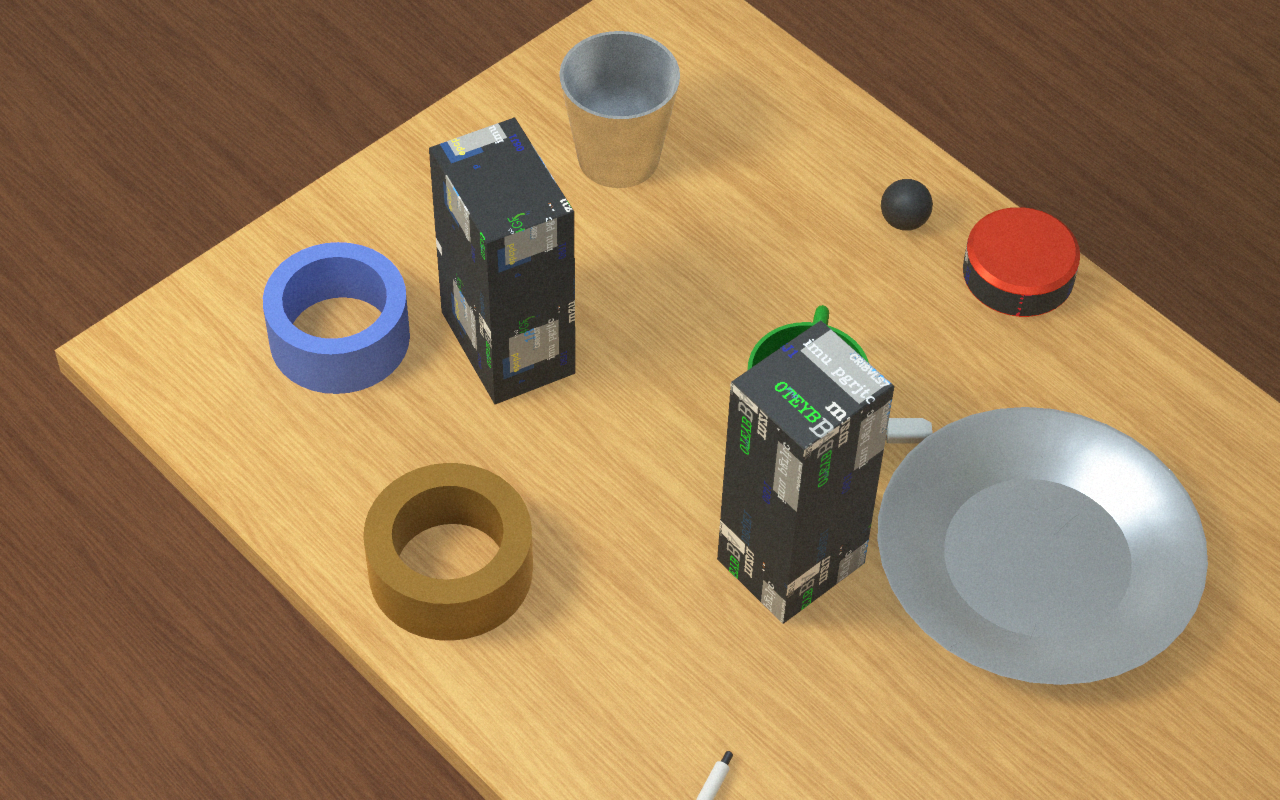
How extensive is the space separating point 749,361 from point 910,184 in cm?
24.2

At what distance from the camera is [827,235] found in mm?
1916

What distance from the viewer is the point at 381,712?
2376 millimetres

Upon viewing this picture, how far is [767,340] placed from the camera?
1.76 m

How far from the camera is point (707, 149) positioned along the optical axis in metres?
1.97

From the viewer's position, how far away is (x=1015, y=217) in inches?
74.18

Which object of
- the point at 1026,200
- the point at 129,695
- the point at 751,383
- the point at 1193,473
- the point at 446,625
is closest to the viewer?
the point at 751,383

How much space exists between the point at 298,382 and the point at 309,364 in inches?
1.23

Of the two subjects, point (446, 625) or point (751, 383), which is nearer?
point (751, 383)

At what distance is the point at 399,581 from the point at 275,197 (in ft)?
3.82

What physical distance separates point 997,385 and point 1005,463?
76 millimetres

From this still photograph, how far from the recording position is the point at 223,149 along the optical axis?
2.79m

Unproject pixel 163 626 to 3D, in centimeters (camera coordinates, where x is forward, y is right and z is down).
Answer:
(242.8, -46.5, 22.1)

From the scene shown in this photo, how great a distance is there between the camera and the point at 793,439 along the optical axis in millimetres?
1545

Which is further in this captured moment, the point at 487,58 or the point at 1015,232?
the point at 487,58

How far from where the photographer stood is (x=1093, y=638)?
169.9 cm

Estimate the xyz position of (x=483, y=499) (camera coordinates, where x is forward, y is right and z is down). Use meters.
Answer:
(1.715, -0.108, 0.069)
